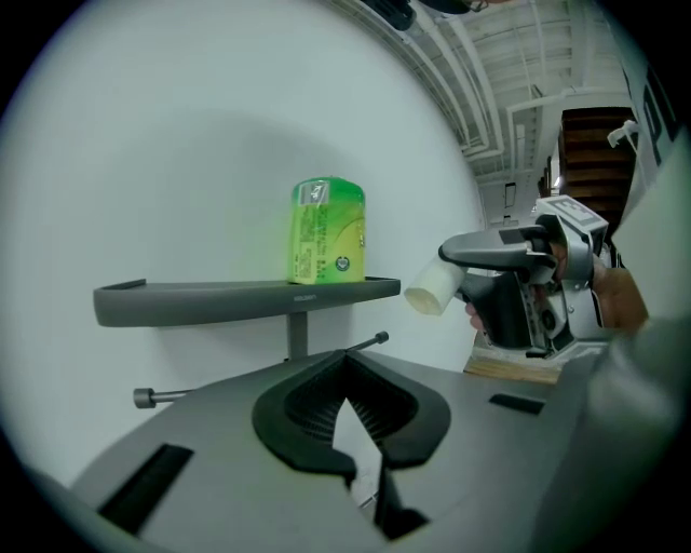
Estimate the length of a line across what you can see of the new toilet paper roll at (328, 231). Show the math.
Actual size ≈ 7.4 cm
Opposite edges: (289, 231), (364, 231)
Apparent size = 364 − 289 = 75 px
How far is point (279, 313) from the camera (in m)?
0.109
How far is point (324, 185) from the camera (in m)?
0.139
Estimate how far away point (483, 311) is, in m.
0.140
